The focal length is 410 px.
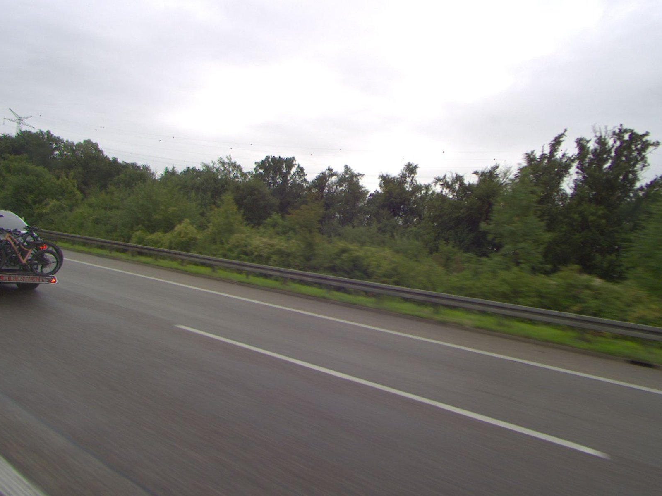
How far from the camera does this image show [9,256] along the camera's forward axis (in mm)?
6467

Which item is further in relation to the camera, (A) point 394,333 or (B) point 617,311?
(B) point 617,311

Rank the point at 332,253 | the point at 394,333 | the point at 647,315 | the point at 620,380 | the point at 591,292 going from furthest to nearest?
the point at 332,253 → the point at 591,292 → the point at 647,315 → the point at 394,333 → the point at 620,380

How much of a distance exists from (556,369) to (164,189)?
29.5m

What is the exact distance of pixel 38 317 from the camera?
6.33 m

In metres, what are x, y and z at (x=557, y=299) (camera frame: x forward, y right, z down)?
(14.04, 7.87, 1.72)

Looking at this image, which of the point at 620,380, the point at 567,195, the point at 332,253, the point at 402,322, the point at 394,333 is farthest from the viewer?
the point at 567,195

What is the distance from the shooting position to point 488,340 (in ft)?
31.8

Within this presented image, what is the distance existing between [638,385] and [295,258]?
15.4 meters

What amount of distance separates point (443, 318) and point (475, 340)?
231cm

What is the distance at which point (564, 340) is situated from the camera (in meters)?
10.1

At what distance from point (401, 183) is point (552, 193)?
88.7 feet

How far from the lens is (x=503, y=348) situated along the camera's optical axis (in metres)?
8.83

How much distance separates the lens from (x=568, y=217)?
44548mm

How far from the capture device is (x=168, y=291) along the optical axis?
11.2 metres

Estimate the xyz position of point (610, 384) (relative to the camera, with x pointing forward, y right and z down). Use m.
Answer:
(6.73, 4.71, 2.20)

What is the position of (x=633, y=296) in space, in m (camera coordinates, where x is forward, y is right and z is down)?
(13.62, 10.23, 1.57)

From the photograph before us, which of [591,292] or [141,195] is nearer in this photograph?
[591,292]

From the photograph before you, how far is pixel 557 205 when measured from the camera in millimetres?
46706

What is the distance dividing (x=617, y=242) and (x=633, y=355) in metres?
38.7

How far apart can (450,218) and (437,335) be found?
5054 centimetres

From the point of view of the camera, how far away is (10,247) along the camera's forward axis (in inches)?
261
